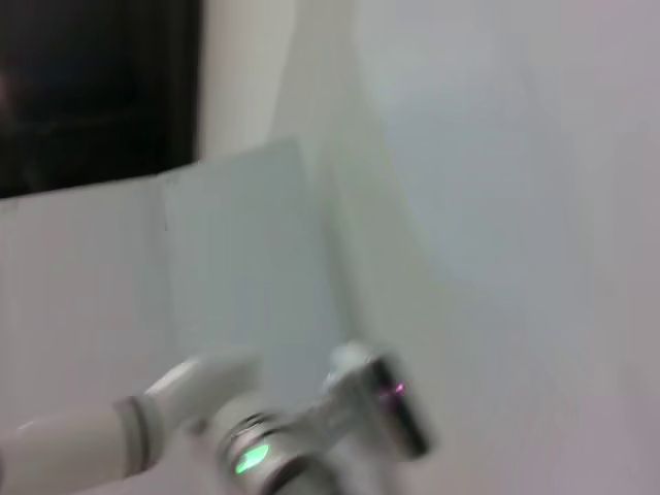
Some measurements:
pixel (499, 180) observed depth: 28 inches.
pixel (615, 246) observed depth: 22 inches.
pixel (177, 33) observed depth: 90 inches.
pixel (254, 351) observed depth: 48 inches.
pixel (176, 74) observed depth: 96 inches.
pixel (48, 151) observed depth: 133 inches.
